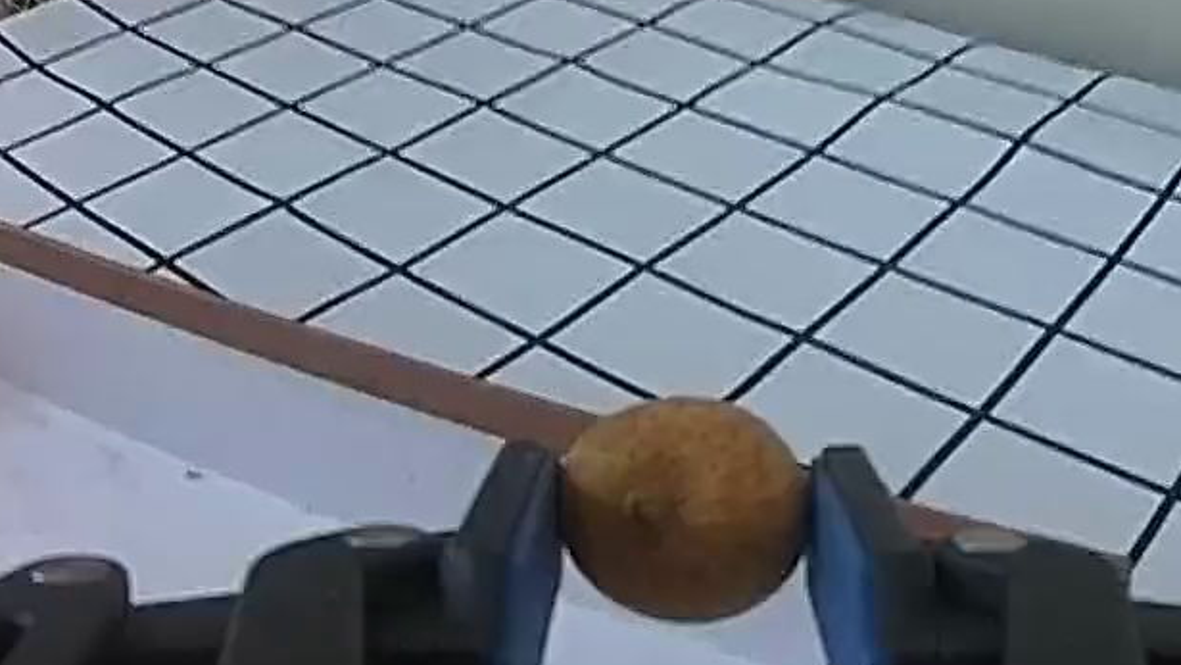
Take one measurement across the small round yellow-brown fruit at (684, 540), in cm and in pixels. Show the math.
True size ≈ 2.2 cm
Opposite edges: (684, 398), (684, 619)
Apparent size = 619 - 398 = 221 px
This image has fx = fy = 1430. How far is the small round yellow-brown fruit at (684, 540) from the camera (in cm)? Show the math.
Distance from the camera = focal length * true size / apparent size = 1430 * 2.2 / 221 = 14.2 cm
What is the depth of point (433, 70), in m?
0.454
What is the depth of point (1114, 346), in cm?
32.8
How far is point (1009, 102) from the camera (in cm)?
44.3
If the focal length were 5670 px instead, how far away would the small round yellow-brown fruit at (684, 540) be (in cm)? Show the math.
Distance from the camera = focal length * true size / apparent size = 5670 * 2.2 / 221 = 56.4 cm
